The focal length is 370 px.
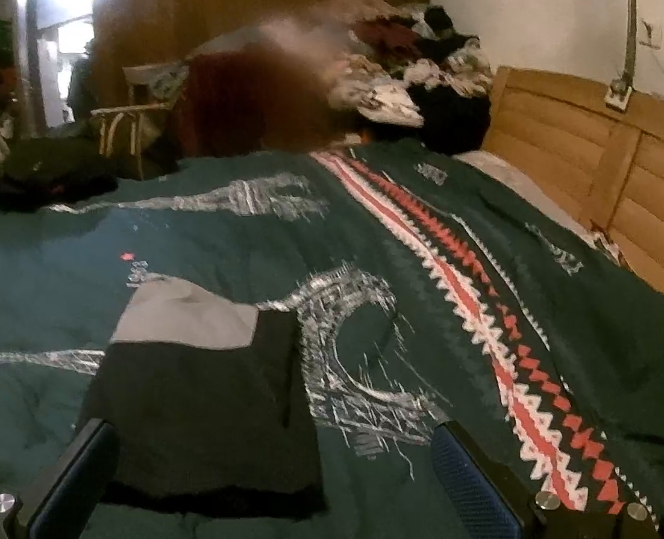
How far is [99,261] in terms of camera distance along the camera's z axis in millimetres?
632

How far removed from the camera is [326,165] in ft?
4.016

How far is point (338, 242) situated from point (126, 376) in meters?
0.474

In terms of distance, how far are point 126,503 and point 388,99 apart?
1590 mm

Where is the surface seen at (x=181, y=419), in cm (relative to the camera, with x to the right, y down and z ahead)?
(-15.7, 15.7, 34.4)

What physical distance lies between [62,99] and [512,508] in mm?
2793

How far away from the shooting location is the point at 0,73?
1342mm

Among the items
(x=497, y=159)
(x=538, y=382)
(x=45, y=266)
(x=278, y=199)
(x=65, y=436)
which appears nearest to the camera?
(x=65, y=436)

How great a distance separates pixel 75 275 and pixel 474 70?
5.306 ft

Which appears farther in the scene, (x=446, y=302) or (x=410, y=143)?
(x=410, y=143)

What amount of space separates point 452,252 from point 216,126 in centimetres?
115.1

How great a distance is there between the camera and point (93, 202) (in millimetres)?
878

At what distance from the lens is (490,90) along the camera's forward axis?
1341 mm

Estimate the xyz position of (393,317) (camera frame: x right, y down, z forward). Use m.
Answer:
(0.093, 0.070, 0.554)

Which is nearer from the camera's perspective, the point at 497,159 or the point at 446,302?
the point at 446,302

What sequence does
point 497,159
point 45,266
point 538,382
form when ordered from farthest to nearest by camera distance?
1. point 497,159
2. point 45,266
3. point 538,382

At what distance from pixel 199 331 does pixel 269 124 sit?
1.221m

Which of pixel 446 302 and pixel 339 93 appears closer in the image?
pixel 446 302

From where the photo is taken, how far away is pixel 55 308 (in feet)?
1.638

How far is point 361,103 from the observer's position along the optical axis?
4.895ft

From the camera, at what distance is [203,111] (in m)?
1.382

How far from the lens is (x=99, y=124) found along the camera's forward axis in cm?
101.9

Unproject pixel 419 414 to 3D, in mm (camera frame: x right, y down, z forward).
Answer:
(109, 168, 411)
